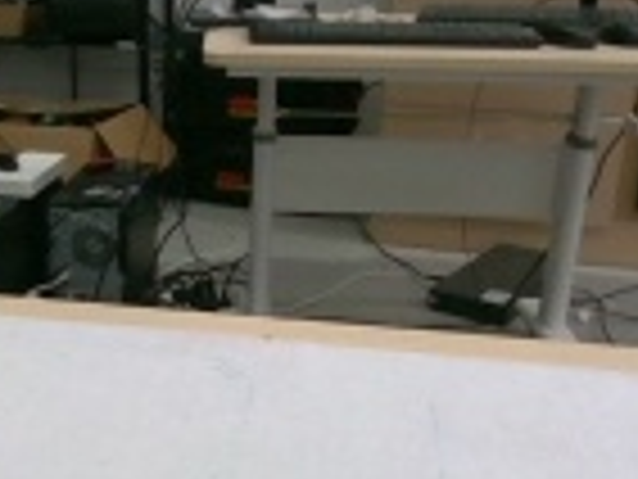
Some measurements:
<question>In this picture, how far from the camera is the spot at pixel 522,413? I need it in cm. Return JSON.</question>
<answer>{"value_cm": 39.4}</answer>
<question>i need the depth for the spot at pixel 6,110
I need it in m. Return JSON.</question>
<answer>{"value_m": 2.904}</answer>
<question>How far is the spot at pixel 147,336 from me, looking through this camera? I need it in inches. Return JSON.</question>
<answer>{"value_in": 17.2}</answer>
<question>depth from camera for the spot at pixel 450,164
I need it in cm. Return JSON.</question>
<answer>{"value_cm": 199.1}</answer>
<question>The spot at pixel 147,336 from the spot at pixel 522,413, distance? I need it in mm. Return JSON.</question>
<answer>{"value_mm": 163}</answer>
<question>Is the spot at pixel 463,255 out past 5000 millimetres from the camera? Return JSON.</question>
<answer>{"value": false}</answer>
